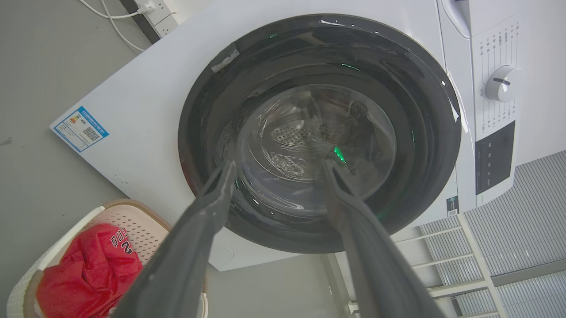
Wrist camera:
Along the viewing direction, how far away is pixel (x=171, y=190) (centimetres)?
About 50.8 cm from the camera.
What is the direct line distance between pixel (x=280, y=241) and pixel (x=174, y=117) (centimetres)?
I'd say 35.8 cm.
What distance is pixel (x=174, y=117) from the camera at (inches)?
It's roughly 15.5 in from the lens.
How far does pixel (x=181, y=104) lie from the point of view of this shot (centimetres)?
37.9 cm from the camera.
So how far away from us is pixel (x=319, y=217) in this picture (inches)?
Somewhere near 19.7 in.
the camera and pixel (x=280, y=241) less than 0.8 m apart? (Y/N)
Y
